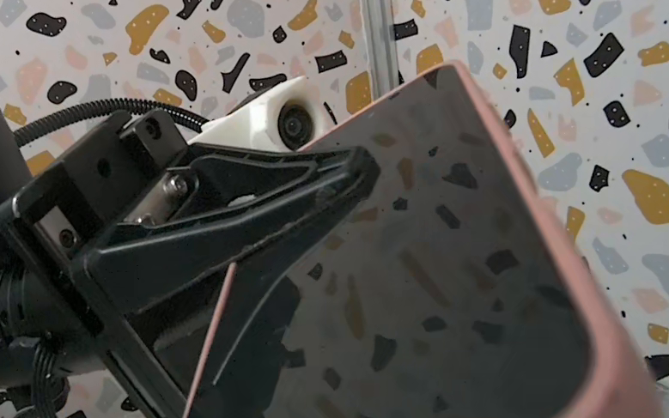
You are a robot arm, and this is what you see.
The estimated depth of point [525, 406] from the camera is 2.9 inches.
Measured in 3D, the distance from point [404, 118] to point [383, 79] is 31.3 inches.
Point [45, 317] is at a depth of 7.6 inches.
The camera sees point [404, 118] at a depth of 6.7 inches.
